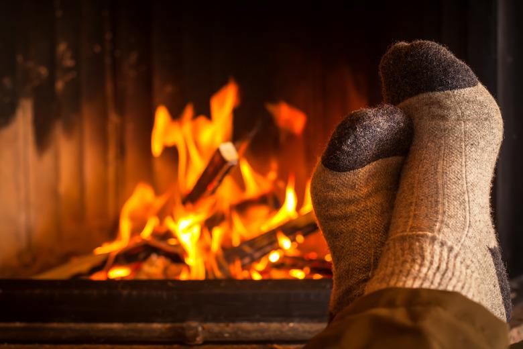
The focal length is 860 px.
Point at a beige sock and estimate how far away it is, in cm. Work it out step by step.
Position in the image: (444, 180)
Edge pixels: (432, 43), (452, 290)
Apparent size = √((452 − 432)² + (290 − 43)²) = 248 px
True size ≈ 24.9 cm
Distance = focal length × true size ÷ apparent size = 860 × 24.9 ÷ 248 = 86.3 cm
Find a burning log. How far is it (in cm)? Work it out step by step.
Position in the image: (270, 240)
Edge pixels: (226, 261), (315, 219)
Apparent size = √((315 − 226)² + (261 − 219)²) = 98 px
True size ≈ 14.1 cm
Distance = focal length × true size ÷ apparent size = 860 × 14.1 ÷ 98 = 123.7 cm
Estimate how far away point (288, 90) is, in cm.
137.1
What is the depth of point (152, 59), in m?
1.375
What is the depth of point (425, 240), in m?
0.766
